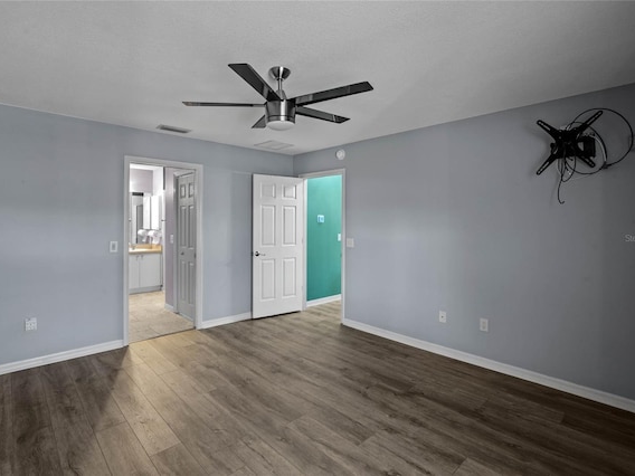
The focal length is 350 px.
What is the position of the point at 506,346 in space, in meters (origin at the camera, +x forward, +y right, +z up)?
(3.51, 1.88, -1.08)

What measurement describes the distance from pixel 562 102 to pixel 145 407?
4399 millimetres

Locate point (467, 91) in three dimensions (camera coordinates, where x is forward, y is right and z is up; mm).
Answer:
(2990, 1272, 1249)

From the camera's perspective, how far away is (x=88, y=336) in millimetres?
3783

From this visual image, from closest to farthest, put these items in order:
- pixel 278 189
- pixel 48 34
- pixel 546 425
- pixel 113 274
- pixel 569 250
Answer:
1. pixel 48 34
2. pixel 546 425
3. pixel 569 250
4. pixel 113 274
5. pixel 278 189

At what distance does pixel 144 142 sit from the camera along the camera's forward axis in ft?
13.7

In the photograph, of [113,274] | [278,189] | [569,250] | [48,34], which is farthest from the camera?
[278,189]

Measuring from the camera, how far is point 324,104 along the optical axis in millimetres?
3316

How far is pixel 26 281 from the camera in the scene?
3.39m

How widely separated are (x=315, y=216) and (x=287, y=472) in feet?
14.4

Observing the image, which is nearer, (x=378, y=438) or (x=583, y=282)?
(x=378, y=438)

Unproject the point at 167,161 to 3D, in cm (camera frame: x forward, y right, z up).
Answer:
(433, -190, 97)

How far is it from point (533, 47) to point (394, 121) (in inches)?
66.4

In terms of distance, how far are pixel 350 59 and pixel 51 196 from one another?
3.29m

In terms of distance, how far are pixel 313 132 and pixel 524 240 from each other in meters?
2.59

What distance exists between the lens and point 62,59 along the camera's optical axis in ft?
7.79

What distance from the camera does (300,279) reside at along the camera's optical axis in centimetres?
568

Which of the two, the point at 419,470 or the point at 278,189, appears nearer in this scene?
the point at 419,470

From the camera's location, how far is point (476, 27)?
202cm

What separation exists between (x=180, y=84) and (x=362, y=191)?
2.72 m

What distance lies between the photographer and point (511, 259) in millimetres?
3473

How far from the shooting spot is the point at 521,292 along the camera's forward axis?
3.41 m

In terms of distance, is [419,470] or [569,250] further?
[569,250]
